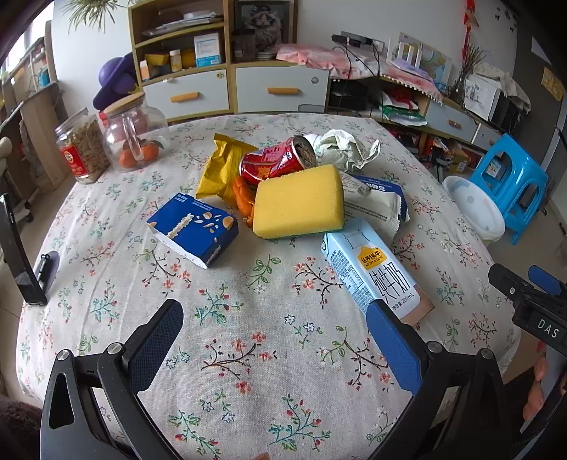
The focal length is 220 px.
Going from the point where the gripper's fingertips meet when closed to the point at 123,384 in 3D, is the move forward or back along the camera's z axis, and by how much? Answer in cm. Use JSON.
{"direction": "back", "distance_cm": 8.7}

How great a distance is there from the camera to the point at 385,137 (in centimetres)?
43.0

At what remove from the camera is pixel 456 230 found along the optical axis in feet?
0.84

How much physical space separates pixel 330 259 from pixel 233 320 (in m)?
0.11

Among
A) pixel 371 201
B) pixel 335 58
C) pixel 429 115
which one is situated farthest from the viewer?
pixel 429 115

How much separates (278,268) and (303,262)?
2.7 cm

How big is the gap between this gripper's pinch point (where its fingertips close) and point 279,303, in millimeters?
68

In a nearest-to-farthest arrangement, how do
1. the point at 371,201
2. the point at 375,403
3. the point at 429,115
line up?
the point at 375,403 → the point at 371,201 → the point at 429,115

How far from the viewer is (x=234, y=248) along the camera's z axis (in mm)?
229

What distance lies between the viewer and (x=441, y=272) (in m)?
0.21

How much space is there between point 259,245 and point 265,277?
1.54 inches

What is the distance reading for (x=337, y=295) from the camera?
20.0cm

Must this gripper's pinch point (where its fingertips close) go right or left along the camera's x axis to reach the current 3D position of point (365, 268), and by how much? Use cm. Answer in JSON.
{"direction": "right", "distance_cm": 7.7}

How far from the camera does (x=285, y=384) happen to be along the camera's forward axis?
14.7 centimetres

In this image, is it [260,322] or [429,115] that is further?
[429,115]

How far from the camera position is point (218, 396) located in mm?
136

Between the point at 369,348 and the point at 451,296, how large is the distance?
13.1 centimetres

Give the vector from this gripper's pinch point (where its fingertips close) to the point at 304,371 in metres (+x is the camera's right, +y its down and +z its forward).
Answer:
(0.022, 0.075, 0.024)

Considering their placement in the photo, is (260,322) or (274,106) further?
(274,106)

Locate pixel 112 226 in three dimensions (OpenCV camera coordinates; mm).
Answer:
(-234, -16, 243)

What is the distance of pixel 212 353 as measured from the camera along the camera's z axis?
15.9 centimetres

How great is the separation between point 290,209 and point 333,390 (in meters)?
0.17

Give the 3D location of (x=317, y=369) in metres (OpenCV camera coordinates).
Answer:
(0.033, 0.110, 0.156)

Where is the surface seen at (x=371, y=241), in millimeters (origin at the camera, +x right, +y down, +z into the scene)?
(90, 4, 195)

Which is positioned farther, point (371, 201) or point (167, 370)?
point (371, 201)

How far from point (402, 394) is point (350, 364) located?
0.06 metres

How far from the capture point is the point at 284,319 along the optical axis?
0.604 feet
